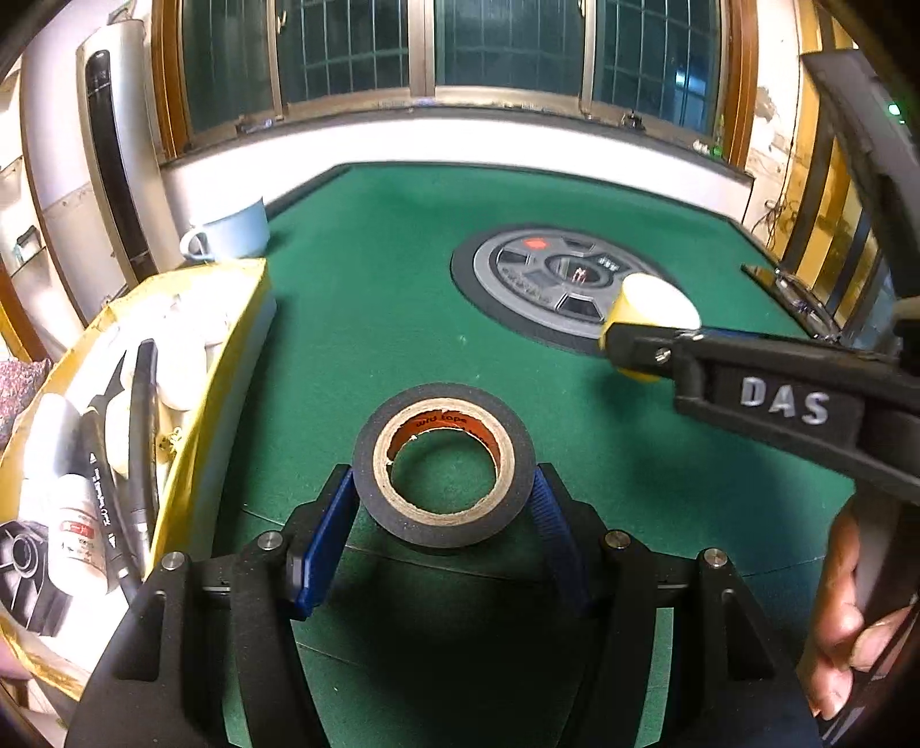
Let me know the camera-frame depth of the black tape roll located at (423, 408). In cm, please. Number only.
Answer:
12.4
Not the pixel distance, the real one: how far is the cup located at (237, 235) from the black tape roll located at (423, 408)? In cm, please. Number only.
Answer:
29.1
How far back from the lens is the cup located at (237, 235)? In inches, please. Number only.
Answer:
11.1
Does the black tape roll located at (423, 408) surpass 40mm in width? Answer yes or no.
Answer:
yes
